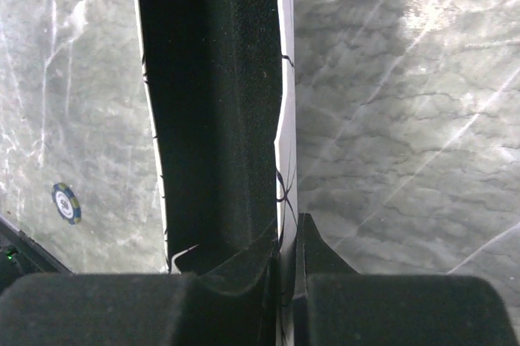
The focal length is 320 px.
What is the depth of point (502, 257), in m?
0.125
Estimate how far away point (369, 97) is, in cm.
13.1
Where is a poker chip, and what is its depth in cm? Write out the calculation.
Pixel: (64, 199)
Edges: (57, 183), (76, 223)
Size in pixels = sqrt((76 - 57)^2 + (223 - 183)^2) = 44 px
Physical size: about 3.9 cm
Depth = focal length * physical size / size in pixels = 320 * 3.9 / 44 = 28.4 cm
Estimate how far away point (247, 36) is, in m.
0.144
